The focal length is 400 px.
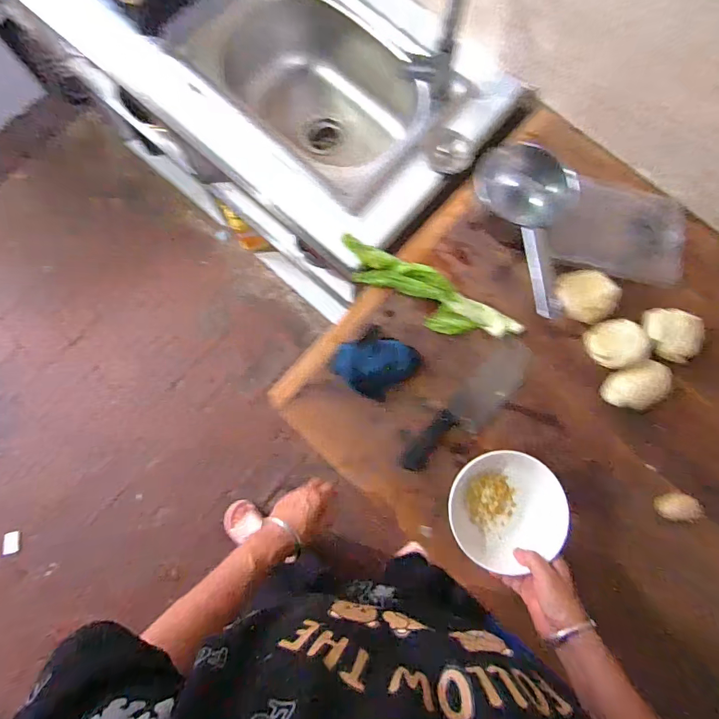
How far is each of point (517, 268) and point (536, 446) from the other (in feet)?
0.977

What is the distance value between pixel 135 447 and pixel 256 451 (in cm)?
39.5

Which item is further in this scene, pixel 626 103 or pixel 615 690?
pixel 626 103

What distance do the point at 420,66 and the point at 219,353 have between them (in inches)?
41.47

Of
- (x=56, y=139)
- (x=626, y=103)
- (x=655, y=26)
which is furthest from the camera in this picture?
(x=56, y=139)

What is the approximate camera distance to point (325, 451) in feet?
2.074

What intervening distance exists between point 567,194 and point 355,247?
35.1 centimetres

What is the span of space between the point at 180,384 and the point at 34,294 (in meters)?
0.686

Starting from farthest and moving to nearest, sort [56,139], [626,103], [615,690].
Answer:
[56,139] > [626,103] > [615,690]

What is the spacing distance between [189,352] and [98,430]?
389 mm

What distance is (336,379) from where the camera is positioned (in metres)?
0.647

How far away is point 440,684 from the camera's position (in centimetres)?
26.4

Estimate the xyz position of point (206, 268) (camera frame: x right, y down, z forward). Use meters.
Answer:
(-0.537, -0.320, 1.421)

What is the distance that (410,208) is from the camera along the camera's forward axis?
74.0 centimetres

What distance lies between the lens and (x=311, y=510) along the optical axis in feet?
1.646

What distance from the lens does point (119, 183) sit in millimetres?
1760

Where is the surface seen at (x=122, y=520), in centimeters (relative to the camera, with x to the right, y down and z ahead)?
(-74.9, 50.9, 127.9)

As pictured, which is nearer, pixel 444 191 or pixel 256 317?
pixel 444 191

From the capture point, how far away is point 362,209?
75.0 cm

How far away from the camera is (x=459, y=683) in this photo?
0.260 meters

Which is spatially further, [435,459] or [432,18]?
[432,18]

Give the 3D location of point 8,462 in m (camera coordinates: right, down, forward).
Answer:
(-1.158, 0.340, 1.332)

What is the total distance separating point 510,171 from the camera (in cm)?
69.4
